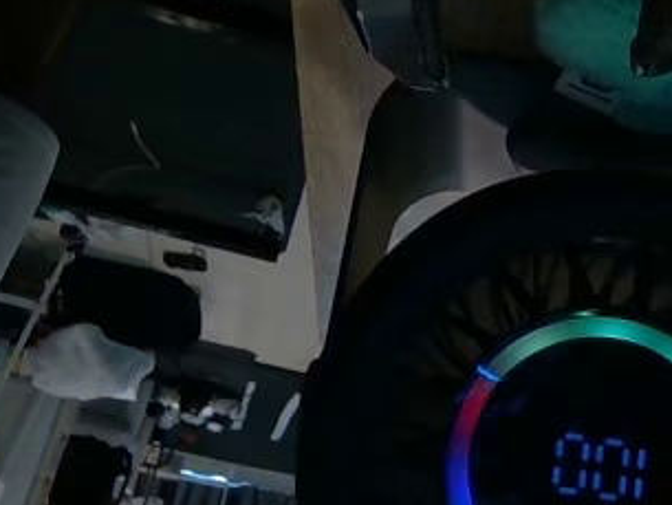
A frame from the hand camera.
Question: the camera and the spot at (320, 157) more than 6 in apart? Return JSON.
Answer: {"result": true}

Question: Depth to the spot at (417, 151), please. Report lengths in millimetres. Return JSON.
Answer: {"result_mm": 254}

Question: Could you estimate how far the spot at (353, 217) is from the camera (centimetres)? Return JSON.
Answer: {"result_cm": 25.5}

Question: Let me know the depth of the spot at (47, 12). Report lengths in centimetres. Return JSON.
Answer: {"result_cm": 97.6}

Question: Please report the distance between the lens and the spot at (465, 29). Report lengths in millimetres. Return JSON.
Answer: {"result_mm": 259}

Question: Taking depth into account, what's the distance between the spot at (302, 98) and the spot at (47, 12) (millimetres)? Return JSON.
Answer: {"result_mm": 749}

